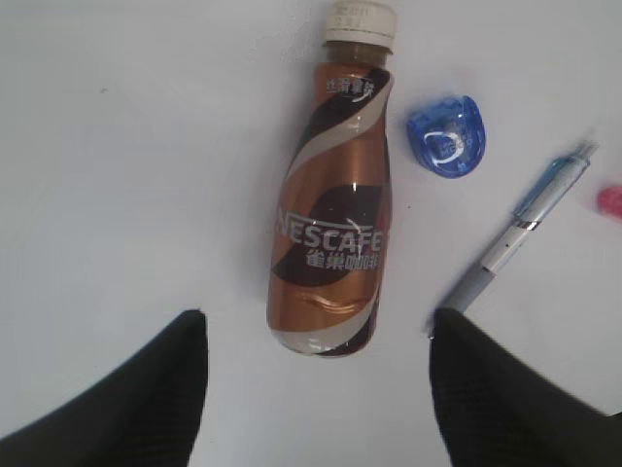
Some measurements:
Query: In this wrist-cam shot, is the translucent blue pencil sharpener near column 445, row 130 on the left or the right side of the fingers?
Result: Right.
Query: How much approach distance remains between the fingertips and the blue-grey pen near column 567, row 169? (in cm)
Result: Roughly 16.5 centimetres.
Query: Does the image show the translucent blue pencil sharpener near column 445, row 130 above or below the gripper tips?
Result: Above.
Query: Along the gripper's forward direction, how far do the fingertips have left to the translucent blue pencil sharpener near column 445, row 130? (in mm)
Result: Roughly 144 millimetres.
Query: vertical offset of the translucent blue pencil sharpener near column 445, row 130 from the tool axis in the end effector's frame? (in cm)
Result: Up 2.6 centimetres.
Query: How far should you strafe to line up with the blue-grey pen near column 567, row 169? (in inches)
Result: Right 5.6 inches.
